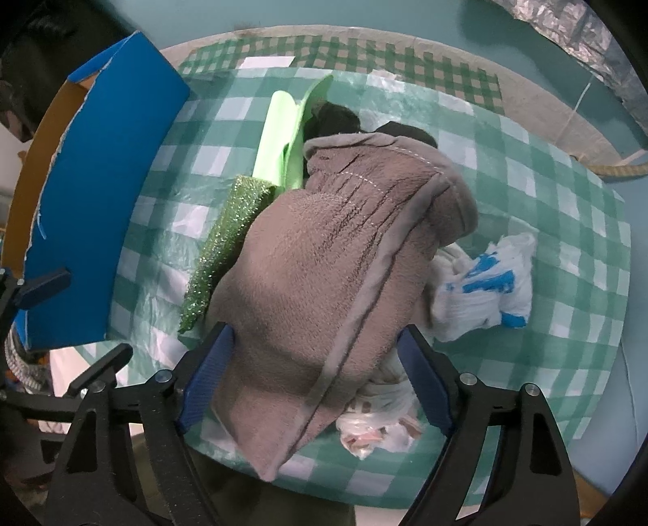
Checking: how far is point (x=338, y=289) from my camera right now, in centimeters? approximately 9.3 cm
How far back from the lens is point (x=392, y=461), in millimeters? approximately 148 mm
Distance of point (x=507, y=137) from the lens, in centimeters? approximately 15.9 cm
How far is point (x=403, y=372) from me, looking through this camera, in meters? approximately 0.114 m
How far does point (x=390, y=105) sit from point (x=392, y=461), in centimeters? approximately 30.0 cm
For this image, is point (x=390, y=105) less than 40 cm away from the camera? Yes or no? yes
